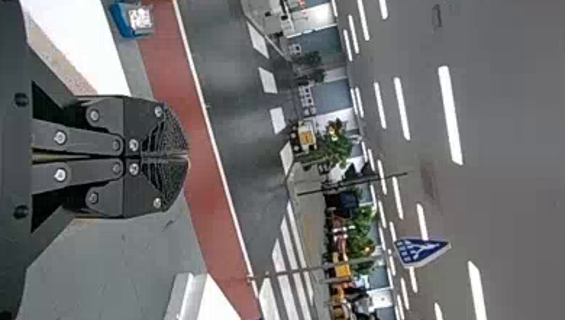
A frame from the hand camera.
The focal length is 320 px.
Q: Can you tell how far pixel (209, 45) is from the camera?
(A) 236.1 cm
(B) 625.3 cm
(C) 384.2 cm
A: (C)
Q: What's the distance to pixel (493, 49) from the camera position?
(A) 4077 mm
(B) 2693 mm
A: (B)
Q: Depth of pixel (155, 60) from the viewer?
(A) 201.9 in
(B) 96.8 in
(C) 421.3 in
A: (B)
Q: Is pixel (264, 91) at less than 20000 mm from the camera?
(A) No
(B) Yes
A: (B)
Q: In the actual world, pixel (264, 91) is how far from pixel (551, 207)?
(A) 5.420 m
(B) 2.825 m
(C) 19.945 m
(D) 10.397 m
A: (A)
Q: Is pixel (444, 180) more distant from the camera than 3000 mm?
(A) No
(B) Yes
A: (B)
